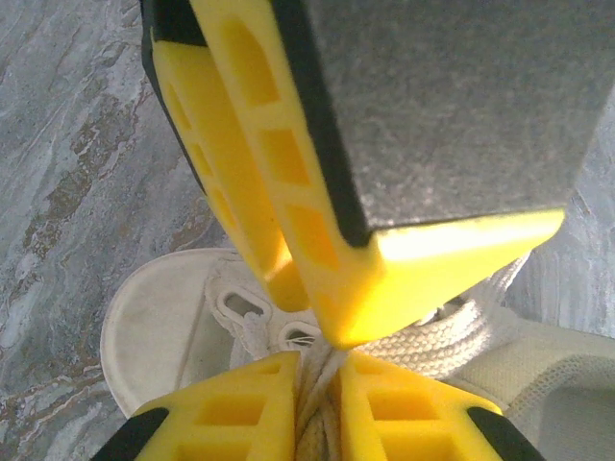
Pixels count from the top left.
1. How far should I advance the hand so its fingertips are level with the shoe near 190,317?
0.049 metres
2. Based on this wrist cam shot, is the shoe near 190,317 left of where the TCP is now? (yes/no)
yes
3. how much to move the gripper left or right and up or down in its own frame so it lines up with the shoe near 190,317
left by 0.049 metres, down by 0.022 metres
